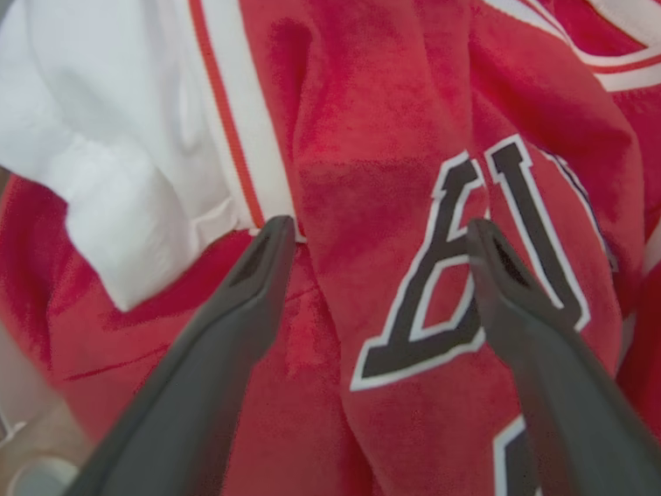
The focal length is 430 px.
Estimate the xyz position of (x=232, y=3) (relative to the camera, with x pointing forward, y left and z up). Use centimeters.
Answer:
(9.6, 2.3, 5.7)

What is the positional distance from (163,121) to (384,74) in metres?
0.057

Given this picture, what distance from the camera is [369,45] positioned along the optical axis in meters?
0.100

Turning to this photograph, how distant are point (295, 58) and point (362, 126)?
2.4cm

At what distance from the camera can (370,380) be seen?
103 millimetres

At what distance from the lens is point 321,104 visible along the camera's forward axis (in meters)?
0.103

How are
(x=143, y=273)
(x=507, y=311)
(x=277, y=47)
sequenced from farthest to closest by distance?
(x=143, y=273), (x=277, y=47), (x=507, y=311)

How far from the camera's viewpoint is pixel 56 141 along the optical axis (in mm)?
111

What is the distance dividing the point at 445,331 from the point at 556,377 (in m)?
0.037

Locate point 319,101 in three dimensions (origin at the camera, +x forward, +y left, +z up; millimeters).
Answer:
(103, 2, 37)

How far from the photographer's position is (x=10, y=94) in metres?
0.108

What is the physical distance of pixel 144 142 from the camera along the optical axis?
112 millimetres

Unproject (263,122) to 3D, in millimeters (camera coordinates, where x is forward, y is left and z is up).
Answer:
(106, 16, 32)

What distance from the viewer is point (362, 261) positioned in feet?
0.351

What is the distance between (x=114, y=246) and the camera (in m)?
0.119

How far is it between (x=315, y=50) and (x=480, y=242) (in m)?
0.060

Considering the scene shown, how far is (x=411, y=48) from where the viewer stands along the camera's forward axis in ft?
0.329

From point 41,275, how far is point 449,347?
4.53 inches

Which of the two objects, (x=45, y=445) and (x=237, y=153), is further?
(x=45, y=445)

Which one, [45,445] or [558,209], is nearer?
[558,209]

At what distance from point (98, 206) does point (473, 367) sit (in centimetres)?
10.4

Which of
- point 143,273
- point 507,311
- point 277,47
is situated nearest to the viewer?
point 507,311
